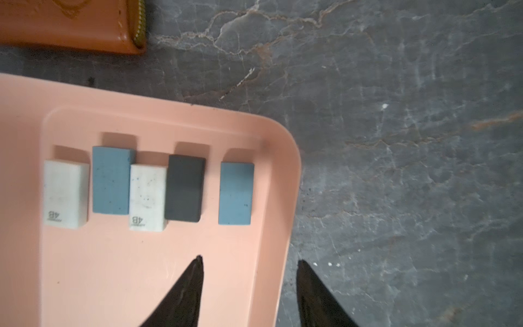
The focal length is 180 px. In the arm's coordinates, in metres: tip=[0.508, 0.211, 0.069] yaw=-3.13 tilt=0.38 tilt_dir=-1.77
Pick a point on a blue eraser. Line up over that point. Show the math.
Blue eraser: at (235, 193)
Spot straight below the gripper: (248, 227)
Error right in the picture ≈ -0.011 m
Error up in the picture ≈ 0.025 m
Picture right, in the arm's axes = (cos(yaw), sin(yaw)) = (cos(-3.13), sin(-3.13)) = (-1.000, -0.012)
Picture up, in the arm's axes = (-sin(yaw), cos(yaw)) = (0.012, -1.000)
Move = error right * picture right + error up * picture up = -0.011 * (-1.000, -0.012) + 0.025 * (0.012, -1.000) = (0.011, -0.025) m
Goal = tip + move = (0.508, 0.211) + (0.011, -0.025) = (0.519, 0.186) m
Length of the move = sqrt(0.011^2 + (-0.025)^2) = 0.027 m
Lined up already (within 0.02 m)? 0.027 >= 0.02, so no
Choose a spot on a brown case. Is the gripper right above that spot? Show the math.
Brown case: at (70, 25)
Spot straight below the gripper: (248, 227)
Error right in the picture ≈ -0.103 m
Error up in the picture ≈ 0.120 m
Picture right, in the arm's axes = (cos(yaw), sin(yaw)) = (cos(-3.13), sin(-3.13)) = (-1.000, -0.012)
Picture up, in the arm's axes = (-sin(yaw), cos(yaw)) = (0.012, -1.000)
Move = error right * picture right + error up * picture up = -0.103 * (-1.000, -0.012) + 0.120 * (0.012, -1.000) = (0.104, -0.119) m
Goal = tip + move = (0.508, 0.211) + (0.104, -0.119) = (0.612, 0.092) m
Length of the move = sqrt(0.104^2 + (-0.119)^2) = 0.158 m
Lined up (within 0.02 m)? 0.158 >= 0.02, so no
